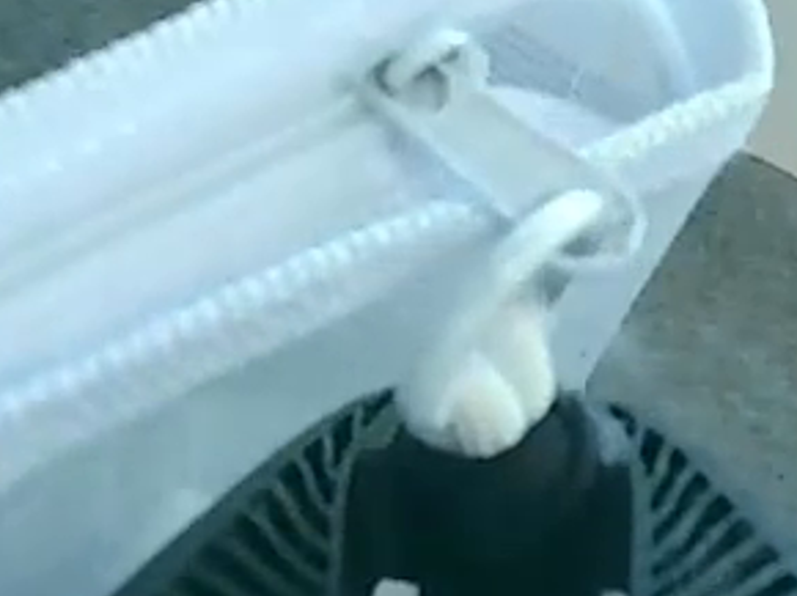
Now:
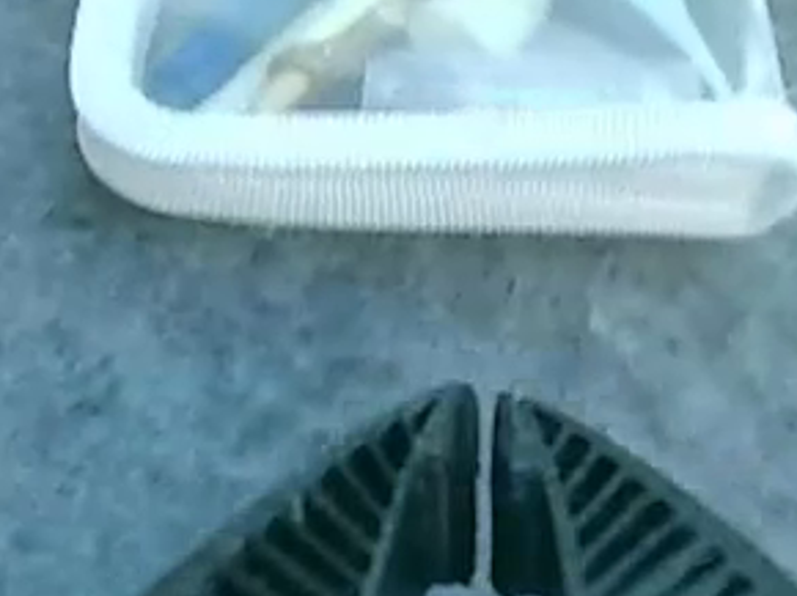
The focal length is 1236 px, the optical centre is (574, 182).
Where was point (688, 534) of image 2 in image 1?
on the gripper
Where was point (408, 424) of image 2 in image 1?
on the gripper
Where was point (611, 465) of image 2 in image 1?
on the gripper
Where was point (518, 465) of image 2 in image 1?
on the gripper
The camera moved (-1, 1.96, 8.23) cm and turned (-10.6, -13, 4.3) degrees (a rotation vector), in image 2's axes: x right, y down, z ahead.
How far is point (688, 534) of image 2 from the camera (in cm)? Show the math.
Match in image 1: it moves with the camera, so can't triangulate
Estimated depth ≈ 10.4 cm
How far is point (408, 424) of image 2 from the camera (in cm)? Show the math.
Match in image 1: it moves with the camera, so can't triangulate
Estimated depth ≈ 11.9 cm
